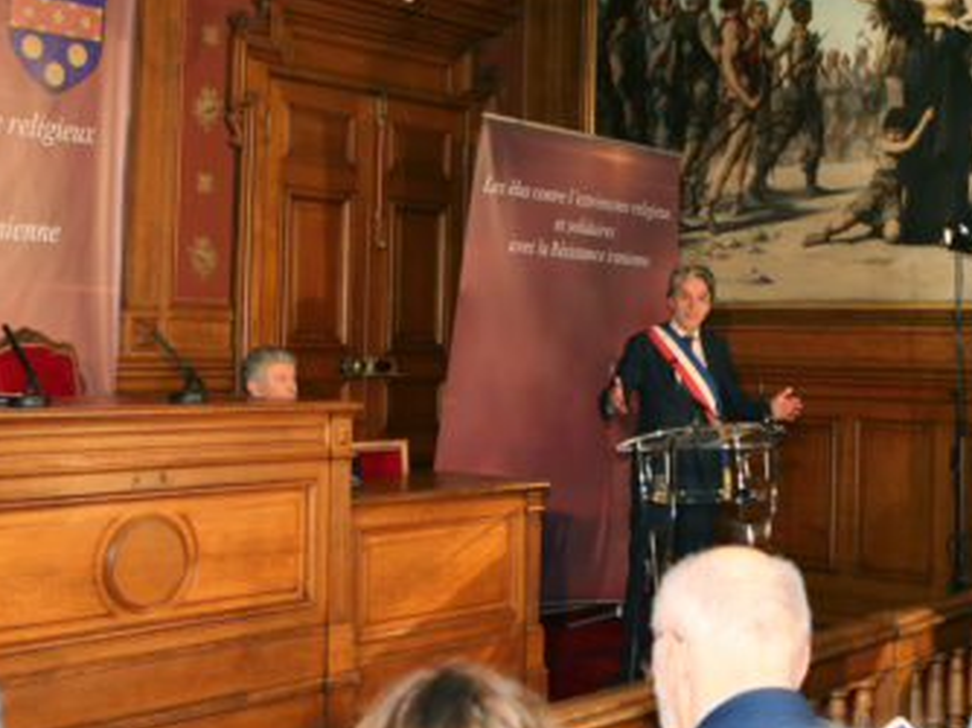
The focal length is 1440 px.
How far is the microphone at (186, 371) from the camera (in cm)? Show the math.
Opposite edges: (157, 327), (179, 403)
Actual size parallel to the image plane: about 24.8 cm
Size in pixels = sqrt((179 - 157)^2 + (403 - 327)^2) = 79 px
Distance = focal length * actual size / size in pixels = 1440 * 24.8 / 79 = 452.1 cm
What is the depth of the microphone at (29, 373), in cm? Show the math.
Opposite edges: (3, 323), (43, 404)
Actual size parallel to the image plane: about 25.3 cm
Size in pixels = sqrt((43 - 3)^2 + (404 - 323)^2) = 90 px
Distance = focal length * actual size / size in pixels = 1440 * 25.3 / 90 = 404.8 cm
